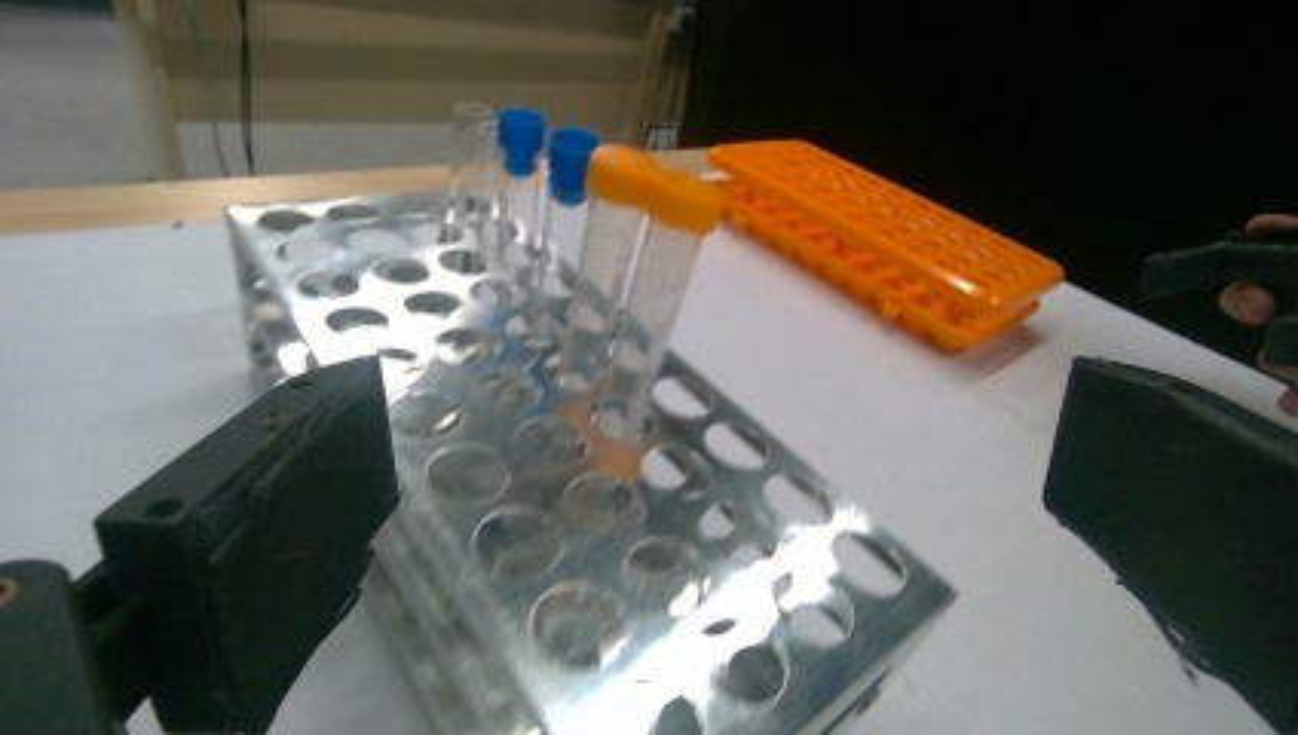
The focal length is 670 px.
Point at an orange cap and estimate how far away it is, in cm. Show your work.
Location: (619, 176)
Edges: (589, 174), (656, 174)
Size in the image = 656 - 589 = 67 px
Physical size ~ 2.0 cm
Distance = focal length * physical size / size in the image = 670 * 2.0 / 67 = 20.0 cm
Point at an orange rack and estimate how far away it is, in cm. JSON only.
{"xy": [953, 283], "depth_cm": 39.6}
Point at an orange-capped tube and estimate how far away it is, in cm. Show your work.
Location: (687, 203)
Edges: (604, 430), (694, 176)
Size in the image = sqrt((694 - 604)**2 + (430 - 176)**2) = 269 px
Physical size ~ 7.5 cm
Distance = focal length * physical size / size in the image = 670 * 7.5 / 269 = 18.7 cm
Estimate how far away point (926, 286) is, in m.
0.407
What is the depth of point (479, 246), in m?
0.250
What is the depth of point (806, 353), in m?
0.385
